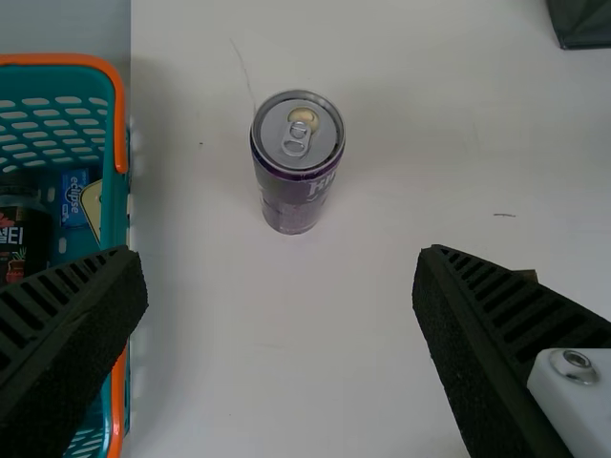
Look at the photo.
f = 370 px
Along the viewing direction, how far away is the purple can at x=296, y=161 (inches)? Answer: 8.6 inches, roughly.
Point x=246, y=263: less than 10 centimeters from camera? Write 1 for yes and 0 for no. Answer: 0
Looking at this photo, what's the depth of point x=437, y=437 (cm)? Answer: About 31.7 centimeters.
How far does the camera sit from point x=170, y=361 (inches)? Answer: The camera is 12.6 inches from point x=170, y=361.
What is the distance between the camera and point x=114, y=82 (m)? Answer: About 0.320 meters from the camera.
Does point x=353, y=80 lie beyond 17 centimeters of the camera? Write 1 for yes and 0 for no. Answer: 1
